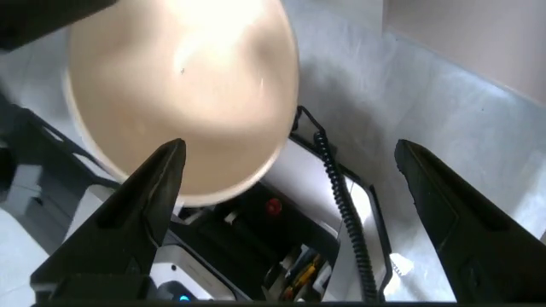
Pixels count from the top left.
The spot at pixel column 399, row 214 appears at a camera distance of 63.9 cm.
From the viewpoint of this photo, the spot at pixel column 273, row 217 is 50.7 cm away.
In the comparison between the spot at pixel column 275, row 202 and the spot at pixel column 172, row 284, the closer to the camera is the spot at pixel column 172, row 284.
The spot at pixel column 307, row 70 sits 68.9 cm from the camera.
